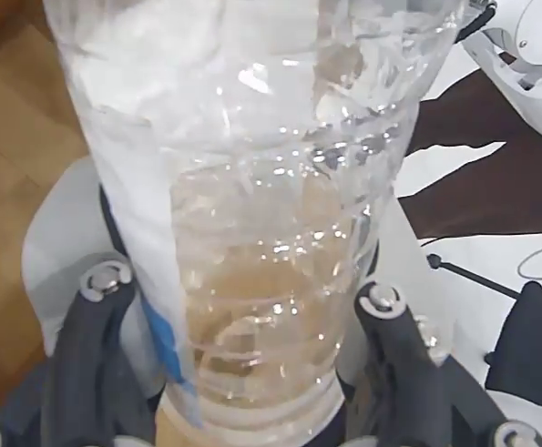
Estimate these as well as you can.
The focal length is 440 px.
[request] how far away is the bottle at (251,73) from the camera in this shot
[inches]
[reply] About 2.4in
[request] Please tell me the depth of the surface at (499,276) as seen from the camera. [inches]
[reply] About 86.1in
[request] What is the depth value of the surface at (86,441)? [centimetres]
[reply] About 6.4cm
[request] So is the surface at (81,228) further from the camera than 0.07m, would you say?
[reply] Yep
